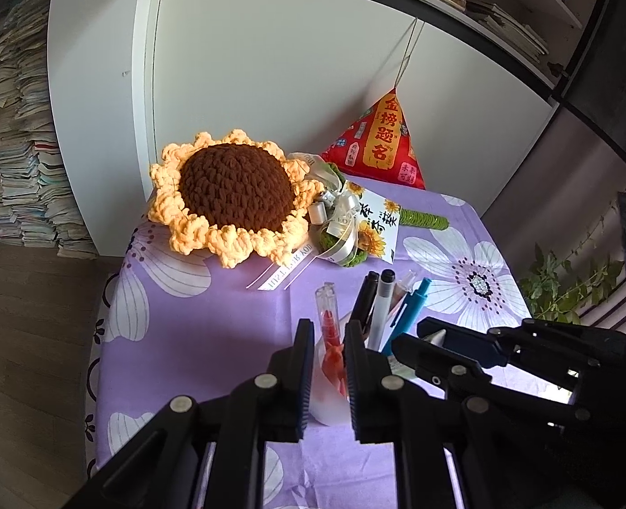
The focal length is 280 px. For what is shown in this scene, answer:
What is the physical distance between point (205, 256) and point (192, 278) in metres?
0.03

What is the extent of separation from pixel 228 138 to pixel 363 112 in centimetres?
35.1

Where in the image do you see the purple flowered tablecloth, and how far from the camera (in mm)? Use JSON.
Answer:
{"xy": [205, 325], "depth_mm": 244}

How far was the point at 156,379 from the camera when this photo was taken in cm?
19.8

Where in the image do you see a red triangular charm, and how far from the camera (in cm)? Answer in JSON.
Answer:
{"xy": [384, 142], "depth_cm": 48.5}

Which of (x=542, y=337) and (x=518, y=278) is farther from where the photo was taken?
(x=518, y=278)

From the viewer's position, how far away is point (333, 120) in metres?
0.57

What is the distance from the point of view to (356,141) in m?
0.50

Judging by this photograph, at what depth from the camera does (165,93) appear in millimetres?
454

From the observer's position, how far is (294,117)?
0.56 m

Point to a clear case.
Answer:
(329,321)

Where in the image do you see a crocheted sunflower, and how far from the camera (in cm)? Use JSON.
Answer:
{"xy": [236, 194], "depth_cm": 26.5}

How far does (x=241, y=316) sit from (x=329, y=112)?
0.49 m

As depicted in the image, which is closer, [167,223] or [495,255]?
[167,223]

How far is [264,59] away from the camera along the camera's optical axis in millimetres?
441

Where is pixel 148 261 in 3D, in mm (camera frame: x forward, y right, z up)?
(267, -181, -6)

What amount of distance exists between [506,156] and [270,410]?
0.93 metres

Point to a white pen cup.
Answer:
(327, 402)

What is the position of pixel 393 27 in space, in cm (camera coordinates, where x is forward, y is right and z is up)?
(39.9, 14.9, 45.5)

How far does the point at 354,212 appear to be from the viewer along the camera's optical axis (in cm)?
30.9

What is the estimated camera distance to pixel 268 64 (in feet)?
1.48

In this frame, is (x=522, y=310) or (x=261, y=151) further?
(x=522, y=310)

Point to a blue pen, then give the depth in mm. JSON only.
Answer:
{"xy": [408, 314], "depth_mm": 168}
